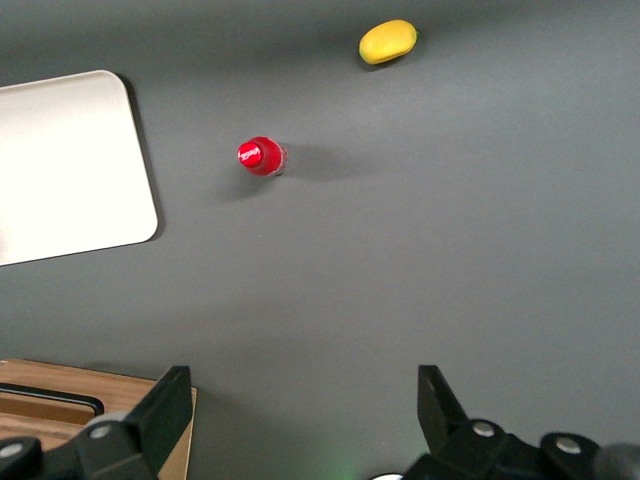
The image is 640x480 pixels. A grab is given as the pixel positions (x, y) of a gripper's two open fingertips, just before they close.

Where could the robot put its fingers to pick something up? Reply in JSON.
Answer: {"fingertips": [[378, 21], [392, 68]]}

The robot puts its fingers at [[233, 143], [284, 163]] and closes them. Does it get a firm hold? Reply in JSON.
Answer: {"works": true}

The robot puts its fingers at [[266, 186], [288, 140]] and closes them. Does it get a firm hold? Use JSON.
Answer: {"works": false, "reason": "slips"}

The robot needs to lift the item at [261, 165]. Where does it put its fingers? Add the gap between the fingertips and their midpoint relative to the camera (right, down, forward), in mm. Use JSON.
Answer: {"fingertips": [[251, 181], [268, 132]], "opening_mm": 63, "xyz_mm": [-80, -103, 476]}

